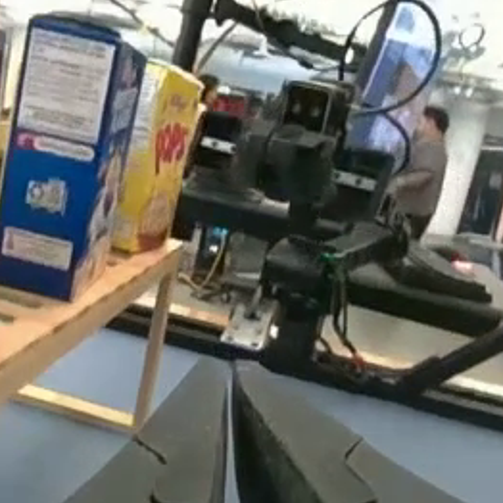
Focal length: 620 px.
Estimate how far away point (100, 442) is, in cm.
50.8
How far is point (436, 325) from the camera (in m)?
1.072
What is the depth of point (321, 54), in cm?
125.3
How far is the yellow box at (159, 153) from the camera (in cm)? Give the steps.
Physical size ≈ 12.1 cm
Edges: (139, 250), (177, 68)
Apparent size = √((177 − 139)² + (250 − 68)²) = 186 px
Distance = focal length × physical size / apparent size = 620 × 12.1 / 186 = 40.3 cm
